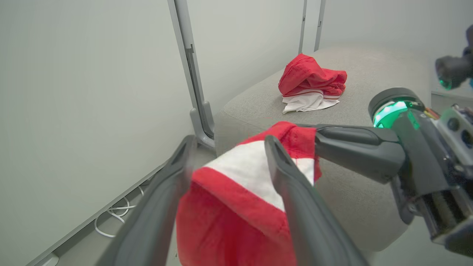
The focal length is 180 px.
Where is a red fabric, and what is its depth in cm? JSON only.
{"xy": [306, 78], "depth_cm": 42.8}
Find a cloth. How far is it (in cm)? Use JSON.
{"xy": [225, 184], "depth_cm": 11.3}
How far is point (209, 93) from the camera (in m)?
0.86
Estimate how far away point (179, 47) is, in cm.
66.7
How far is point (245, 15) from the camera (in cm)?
87.4
